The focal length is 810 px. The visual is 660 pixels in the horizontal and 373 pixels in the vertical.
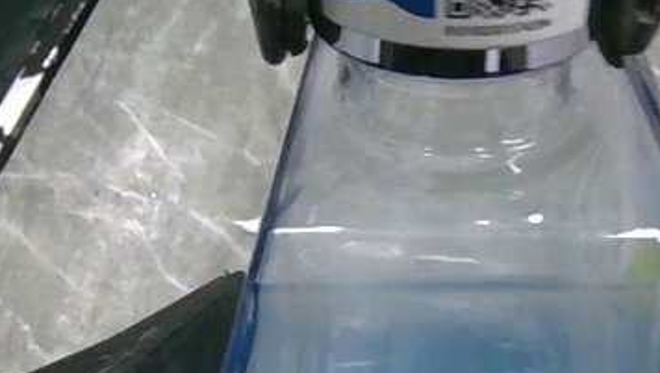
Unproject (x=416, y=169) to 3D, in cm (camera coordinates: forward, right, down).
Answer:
(8.7, 1.0, -0.2)

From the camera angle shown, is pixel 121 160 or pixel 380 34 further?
pixel 121 160

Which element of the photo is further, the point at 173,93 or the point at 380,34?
the point at 173,93

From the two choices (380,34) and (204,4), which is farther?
(204,4)

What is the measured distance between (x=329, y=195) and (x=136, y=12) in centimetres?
35.0

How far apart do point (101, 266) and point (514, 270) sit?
0.302m

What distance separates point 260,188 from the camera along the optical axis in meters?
0.377

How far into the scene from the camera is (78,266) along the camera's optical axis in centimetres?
36.1

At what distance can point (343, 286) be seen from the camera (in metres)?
0.085

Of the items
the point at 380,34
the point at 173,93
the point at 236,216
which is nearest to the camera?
the point at 380,34

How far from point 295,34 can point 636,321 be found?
0.047 meters

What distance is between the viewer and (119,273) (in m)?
0.359

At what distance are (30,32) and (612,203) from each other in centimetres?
37.1

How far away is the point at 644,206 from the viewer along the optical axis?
0.273ft

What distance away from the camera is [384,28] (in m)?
0.081

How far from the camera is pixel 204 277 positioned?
0.359m

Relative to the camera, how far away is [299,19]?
87 millimetres

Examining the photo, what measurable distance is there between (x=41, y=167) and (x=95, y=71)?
0.053 meters

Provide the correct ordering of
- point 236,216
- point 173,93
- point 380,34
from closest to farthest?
1. point 380,34
2. point 236,216
3. point 173,93

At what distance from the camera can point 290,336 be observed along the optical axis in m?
0.087

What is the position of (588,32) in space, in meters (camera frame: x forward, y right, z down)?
(0.085, 0.028, -0.017)

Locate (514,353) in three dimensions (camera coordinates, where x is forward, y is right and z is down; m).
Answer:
(0.084, 0.020, 0.018)

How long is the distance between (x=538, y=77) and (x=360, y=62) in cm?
1.9
